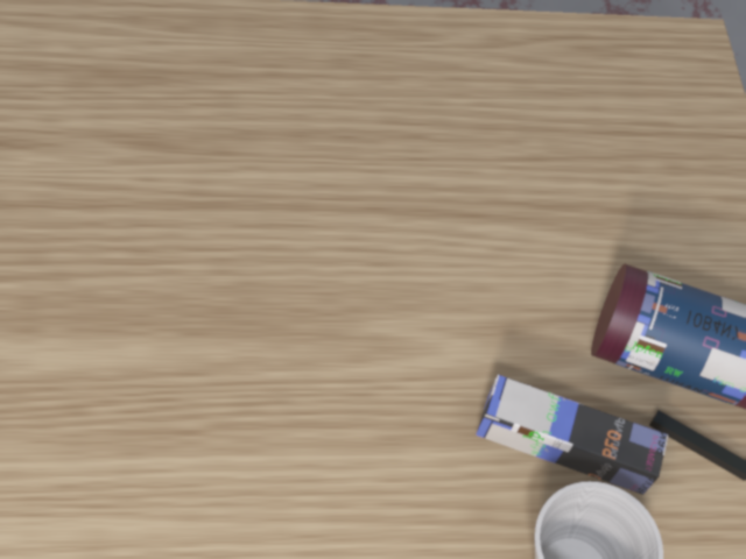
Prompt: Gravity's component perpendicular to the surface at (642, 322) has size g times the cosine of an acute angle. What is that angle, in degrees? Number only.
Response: 35

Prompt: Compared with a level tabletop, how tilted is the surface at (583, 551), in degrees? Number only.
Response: 0

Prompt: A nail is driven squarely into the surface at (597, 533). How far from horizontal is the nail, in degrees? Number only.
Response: 13

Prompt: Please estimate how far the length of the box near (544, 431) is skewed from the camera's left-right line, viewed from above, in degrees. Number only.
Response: 19

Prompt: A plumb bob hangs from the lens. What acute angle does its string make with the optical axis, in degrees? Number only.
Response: 32

